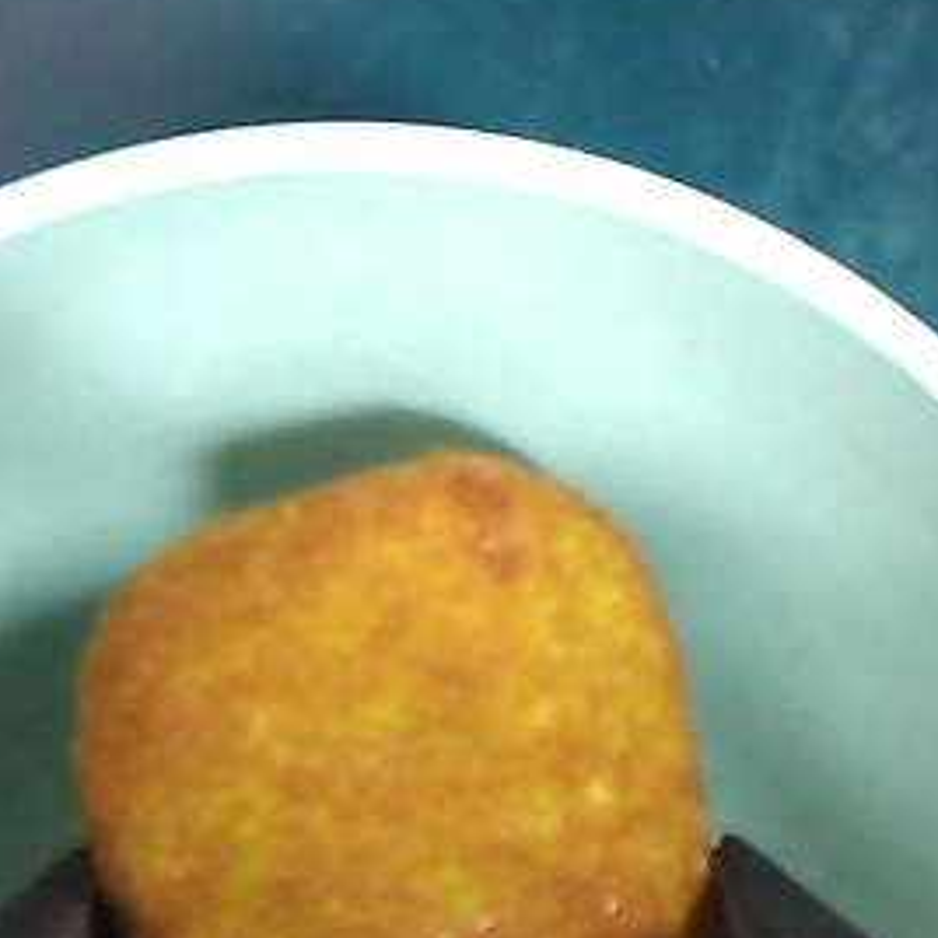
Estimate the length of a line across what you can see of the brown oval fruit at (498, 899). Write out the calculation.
True size ≈ 4.0 cm
Edges: (119, 912), (703, 892)
Apparent size = √((703 − 119)² + (912 − 892)²) = 584 px
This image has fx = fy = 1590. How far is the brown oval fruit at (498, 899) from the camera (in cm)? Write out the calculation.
Distance = focal length × true size ÷ apparent size = 1590 × 4.0 ÷ 584 = 10.9 cm
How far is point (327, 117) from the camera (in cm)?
16.8
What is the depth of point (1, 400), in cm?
12.3
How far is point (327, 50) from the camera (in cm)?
16.9
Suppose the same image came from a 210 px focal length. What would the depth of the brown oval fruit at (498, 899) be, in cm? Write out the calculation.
Distance = focal length × true size ÷ apparent size = 210 × 4.0 ÷ 584 = 1.4 cm
